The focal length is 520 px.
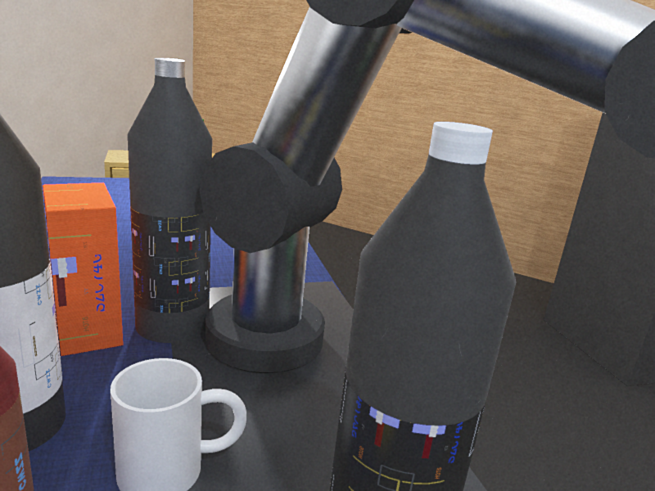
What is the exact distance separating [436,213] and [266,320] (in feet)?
1.15

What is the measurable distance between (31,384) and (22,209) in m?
0.15

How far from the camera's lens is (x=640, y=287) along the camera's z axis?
201.1 centimetres

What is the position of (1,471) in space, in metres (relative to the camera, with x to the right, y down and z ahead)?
(-0.208, 0.144, 0.334)

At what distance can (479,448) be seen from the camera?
1671mm

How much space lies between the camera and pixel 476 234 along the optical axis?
265 mm

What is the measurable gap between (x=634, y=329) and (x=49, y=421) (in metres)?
2.15

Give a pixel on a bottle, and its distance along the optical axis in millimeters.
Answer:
(426, 327), 267 millimeters

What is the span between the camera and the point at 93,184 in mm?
601

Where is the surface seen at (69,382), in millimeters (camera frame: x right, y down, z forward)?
(-261, 139, 529)

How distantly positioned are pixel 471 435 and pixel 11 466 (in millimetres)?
294

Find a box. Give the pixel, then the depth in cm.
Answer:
[84, 266], 54.3 cm

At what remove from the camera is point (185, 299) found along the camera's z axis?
59.7cm

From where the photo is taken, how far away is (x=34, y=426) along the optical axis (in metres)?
0.44

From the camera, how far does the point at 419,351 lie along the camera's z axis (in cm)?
27.2

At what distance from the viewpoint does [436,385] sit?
278 mm

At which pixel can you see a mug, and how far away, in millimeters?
[164, 433], 384 millimeters

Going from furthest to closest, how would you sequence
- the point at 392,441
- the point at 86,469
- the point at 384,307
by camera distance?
the point at 86,469
the point at 392,441
the point at 384,307

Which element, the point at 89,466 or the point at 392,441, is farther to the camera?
the point at 89,466

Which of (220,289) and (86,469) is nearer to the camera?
(86,469)
